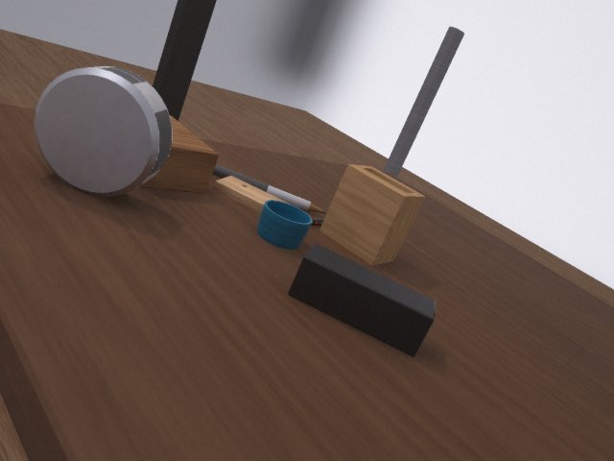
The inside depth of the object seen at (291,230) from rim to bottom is 0.018m.
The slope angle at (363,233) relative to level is 90°.
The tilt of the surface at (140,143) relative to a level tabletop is 90°.
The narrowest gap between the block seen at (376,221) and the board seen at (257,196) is 0.036m.
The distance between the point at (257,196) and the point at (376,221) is 0.108m.
